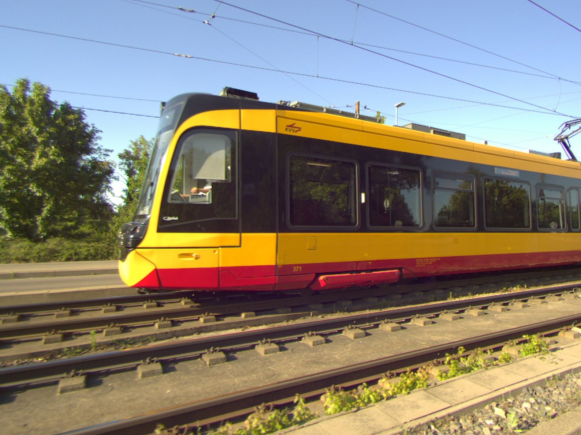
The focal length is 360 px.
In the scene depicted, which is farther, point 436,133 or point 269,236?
point 436,133

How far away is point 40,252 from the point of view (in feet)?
43.4

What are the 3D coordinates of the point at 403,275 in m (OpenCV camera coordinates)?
(2.30, 1.12, 7.23)

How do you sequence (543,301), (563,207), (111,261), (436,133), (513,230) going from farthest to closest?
(111,261)
(563,207)
(513,230)
(436,133)
(543,301)

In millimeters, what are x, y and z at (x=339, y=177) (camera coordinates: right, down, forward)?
(1318, -1006, 9490)

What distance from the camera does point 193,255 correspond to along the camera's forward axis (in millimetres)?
5612

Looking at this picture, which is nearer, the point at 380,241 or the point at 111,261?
the point at 380,241

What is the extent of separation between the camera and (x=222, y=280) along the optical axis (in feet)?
18.7

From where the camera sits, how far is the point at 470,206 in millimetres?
11795

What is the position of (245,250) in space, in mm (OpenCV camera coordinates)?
(-712, 510, 5831)

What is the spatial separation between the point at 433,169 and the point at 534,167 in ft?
13.5

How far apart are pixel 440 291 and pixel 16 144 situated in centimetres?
1509

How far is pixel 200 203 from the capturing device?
18.9 ft

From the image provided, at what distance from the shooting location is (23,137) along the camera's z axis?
1407cm

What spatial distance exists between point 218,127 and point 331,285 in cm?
346

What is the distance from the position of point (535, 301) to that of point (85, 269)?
12.3m

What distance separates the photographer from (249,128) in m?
5.91

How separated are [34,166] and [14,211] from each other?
2392 mm

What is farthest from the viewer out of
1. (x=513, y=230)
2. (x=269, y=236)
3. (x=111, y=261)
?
(x=111, y=261)

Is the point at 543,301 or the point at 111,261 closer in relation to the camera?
the point at 543,301

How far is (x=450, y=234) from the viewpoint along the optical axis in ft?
26.0

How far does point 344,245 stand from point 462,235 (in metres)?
3.33

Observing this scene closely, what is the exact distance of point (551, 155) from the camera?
10126 millimetres
